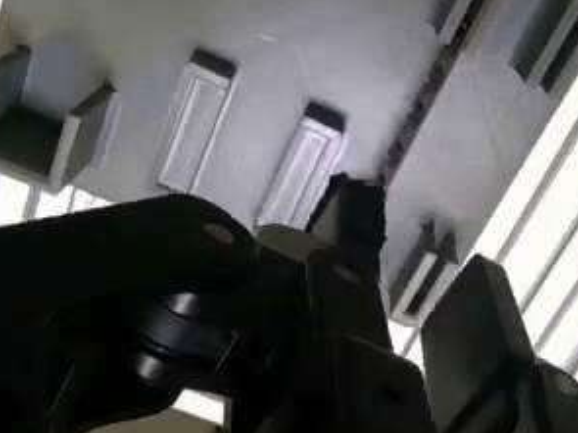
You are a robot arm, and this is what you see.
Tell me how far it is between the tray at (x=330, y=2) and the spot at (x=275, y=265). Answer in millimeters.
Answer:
202 mm.
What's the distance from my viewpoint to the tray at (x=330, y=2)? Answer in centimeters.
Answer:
29.5 cm.
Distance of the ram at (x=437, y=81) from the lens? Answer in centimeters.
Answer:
30.1 cm.
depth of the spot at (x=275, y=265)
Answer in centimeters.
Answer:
11.2 cm.
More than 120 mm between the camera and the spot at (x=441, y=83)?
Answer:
Yes.
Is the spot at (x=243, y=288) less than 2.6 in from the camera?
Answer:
No.
